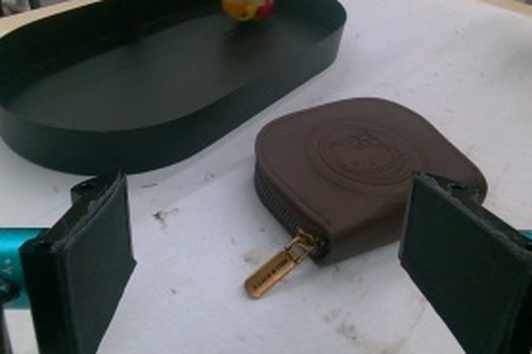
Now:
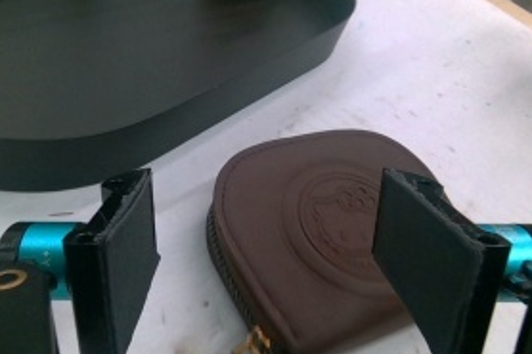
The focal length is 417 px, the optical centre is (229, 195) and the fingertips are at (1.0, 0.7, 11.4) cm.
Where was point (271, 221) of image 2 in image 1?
[298, 158]
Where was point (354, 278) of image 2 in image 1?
[369, 185]
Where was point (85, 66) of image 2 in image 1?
[145, 94]
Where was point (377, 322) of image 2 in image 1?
[395, 213]
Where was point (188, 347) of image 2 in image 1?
[254, 256]
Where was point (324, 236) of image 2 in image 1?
[340, 163]
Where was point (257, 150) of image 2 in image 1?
[282, 120]
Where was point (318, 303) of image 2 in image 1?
[342, 203]
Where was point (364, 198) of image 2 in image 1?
[369, 139]
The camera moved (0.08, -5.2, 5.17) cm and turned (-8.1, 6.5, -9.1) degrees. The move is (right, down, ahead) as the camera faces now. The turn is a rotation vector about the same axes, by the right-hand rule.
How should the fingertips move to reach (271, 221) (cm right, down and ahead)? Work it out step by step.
Match in image 1: (298, 158)
Lens distortion: small
Corrected for the turn = (298, 158) rotated by (8.1, -6.5, 9.1) degrees = (261, 106)
Parallax in y = 106 - 221 = -115 px
Pixels from centre = 106 - 195 = -89 px
Depth = (focal length × move down - pixels from centre × move ahead) / parallax = (417 × (-5.2) - (-89) × 5.17) / (-115) = (-2168.4 - (-460.13)) / (-115) = -1708.27 / (-115) = 14.9 cm
Right of the camera = (x - centre x) × depth / focal length = (271 - 229) × 14.9 / 417 = 1.5 cm
Down from the camera = (y - centre y) × depth / focal length = (221 - 195) × 14.9 / 417 = 0.9 cm
Offset = (right, down, depth) - fingertips = (1.5, 0.9, 14.9) - (1.0, 0.7, 11.4) = (0.5, 0.2, 3.5) cm
If I closed now, would that point be between the fingertips? no
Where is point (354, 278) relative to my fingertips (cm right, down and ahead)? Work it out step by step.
Match in image 1: (369, 185)
Lens distortion: small
Corrected for the turn = (369, 185) rotated by (8.1, -6.5, 9.1) degrees = (324, 145)
Parallax in y = 145 - 278 = -133 px
Pixels from centre = 145 - 195 = -50 px
Depth = (focal length × move down - pixels from centre × move ahead) / parallax = (417 × (-5.2) - (-50) × 5.17) / (-133) = (-2168.4 - (-258.5)) / (-133) = -1909.9 / (-133) = 14.4 cm
Right of the camera = (x - centre x) × depth / focal length = (354 - 229) × 14.4 / 417 = 4.3 cm
Down from the camera = (y - centre y) × depth / focal length = (278 - 195) × 14.4 / 417 = 2.9 cm
Offset = (right, down, depth) - fingertips = (4.3, 2.9, 14.4) - (1.0, 0.7, 11.4) = (3.3, 2.2, 3.0) cm
If I closed now, would that point be between the fingertips? no
